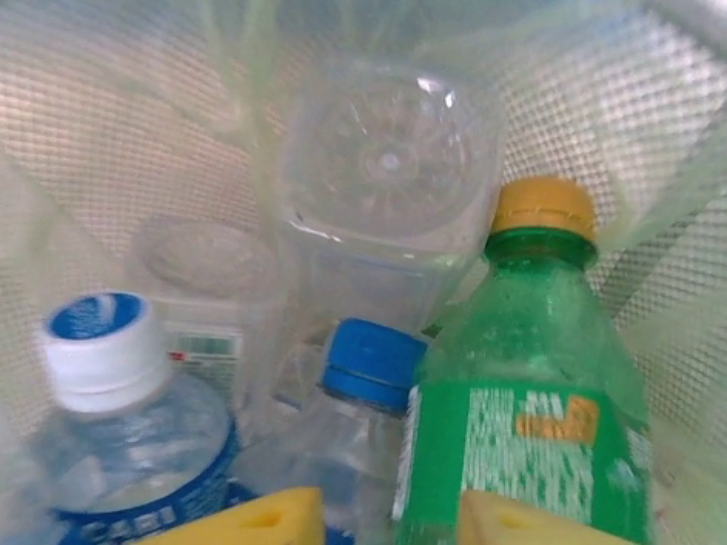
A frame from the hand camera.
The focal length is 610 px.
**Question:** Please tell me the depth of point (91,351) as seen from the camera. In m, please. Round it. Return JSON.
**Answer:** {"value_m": 0.15}

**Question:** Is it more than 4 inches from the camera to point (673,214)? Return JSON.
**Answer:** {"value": true}

